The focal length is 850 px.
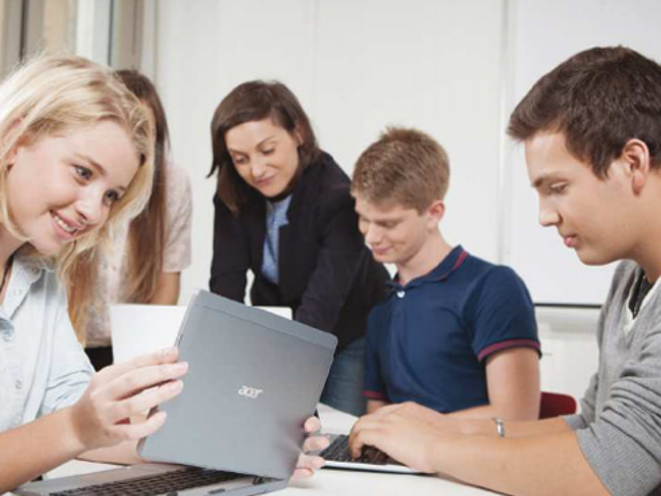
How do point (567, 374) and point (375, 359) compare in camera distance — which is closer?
point (375, 359)

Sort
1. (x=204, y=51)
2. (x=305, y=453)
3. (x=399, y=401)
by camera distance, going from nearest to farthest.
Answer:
(x=305, y=453)
(x=399, y=401)
(x=204, y=51)

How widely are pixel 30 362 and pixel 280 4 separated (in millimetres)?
2590

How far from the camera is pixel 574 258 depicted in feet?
9.52

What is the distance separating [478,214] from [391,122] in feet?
1.71

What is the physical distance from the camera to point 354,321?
222cm

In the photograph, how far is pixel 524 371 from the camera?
5.80ft

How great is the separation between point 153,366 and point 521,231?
7.83ft

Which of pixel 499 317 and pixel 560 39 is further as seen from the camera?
pixel 560 39

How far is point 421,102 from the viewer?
3.44 metres

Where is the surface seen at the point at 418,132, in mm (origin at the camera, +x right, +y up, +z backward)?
(226, 298, -2210)

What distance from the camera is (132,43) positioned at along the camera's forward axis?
11.8ft

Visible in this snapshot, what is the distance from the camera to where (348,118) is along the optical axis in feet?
11.6

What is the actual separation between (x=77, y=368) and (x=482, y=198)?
2.27m

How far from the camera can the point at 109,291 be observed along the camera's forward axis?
213 cm

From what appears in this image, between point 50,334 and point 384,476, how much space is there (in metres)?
0.53

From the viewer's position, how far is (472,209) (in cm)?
331

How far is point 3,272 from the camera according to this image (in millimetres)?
1203

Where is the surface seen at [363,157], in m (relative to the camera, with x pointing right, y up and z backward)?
(0.08, 0.22, -2.09)

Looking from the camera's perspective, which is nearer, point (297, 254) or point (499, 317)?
point (499, 317)

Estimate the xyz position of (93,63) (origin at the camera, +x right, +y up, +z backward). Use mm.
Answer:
(-350, 272, -1240)

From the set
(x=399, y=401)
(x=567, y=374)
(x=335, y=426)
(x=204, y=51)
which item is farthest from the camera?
(x=204, y=51)

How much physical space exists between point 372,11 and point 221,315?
2891 millimetres
